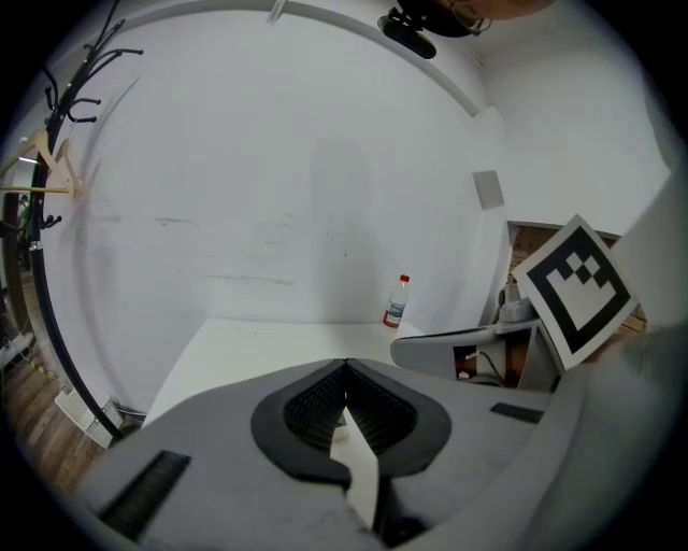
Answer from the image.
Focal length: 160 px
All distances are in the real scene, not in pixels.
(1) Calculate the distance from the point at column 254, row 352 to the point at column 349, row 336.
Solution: About 0.31 metres
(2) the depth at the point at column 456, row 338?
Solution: About 0.10 metres
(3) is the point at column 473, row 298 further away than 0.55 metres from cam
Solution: Yes
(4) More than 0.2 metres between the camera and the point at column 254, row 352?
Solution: Yes
